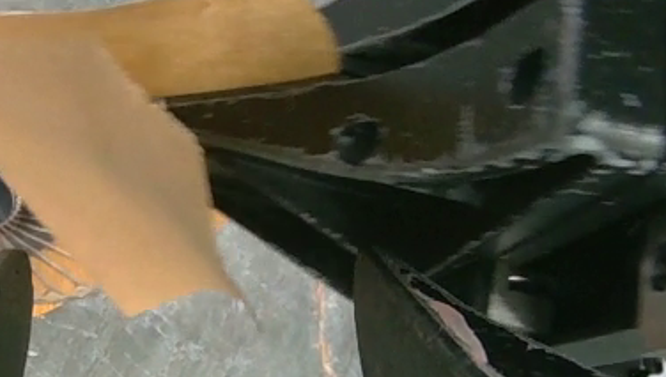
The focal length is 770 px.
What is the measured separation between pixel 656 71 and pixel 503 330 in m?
0.038

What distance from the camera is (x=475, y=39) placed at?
11.0 centimetres

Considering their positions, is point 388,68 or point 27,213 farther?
point 27,213

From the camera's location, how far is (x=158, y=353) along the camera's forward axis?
44.8 centimetres

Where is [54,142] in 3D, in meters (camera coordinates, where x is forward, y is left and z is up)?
(0.147, 0.056, 0.009)

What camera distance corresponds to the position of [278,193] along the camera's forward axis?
154 millimetres

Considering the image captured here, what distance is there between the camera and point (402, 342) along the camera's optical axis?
11.9 centimetres

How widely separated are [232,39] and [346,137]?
2.4cm

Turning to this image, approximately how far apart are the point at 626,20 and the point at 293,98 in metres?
0.057

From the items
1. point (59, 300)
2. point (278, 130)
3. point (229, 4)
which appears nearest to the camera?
point (229, 4)

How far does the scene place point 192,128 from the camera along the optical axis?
141 millimetres

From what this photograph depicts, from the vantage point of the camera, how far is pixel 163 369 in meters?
0.447

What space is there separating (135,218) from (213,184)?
0.020m

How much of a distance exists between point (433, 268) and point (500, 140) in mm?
47

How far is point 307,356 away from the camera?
515 millimetres

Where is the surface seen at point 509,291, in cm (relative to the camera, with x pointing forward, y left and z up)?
(13.3, -2.8, -1.7)

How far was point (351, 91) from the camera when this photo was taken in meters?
0.127

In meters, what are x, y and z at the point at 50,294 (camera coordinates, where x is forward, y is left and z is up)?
(0.273, 0.105, -0.040)

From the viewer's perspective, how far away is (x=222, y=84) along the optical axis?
136mm

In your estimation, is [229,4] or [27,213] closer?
[229,4]

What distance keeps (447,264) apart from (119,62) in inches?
2.57

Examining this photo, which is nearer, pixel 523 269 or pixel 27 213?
pixel 523 269

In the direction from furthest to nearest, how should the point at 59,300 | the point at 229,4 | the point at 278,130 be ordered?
1. the point at 59,300
2. the point at 278,130
3. the point at 229,4
